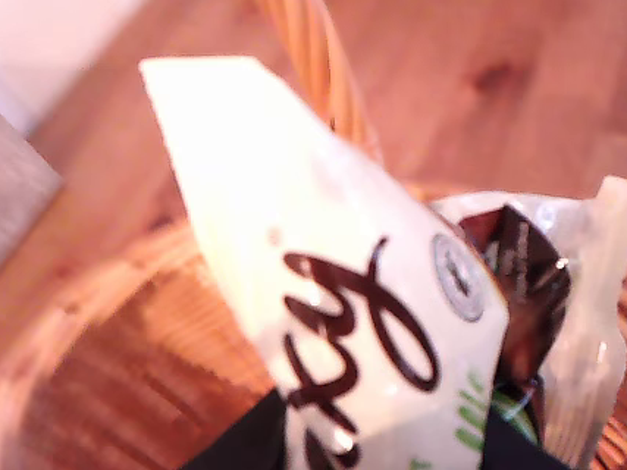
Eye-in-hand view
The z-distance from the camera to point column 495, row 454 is 9.1 cm.
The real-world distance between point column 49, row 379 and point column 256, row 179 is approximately 16.6 cm.
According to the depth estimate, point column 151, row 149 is 50.1 cm from the camera.
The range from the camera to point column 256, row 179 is 8.9 cm.
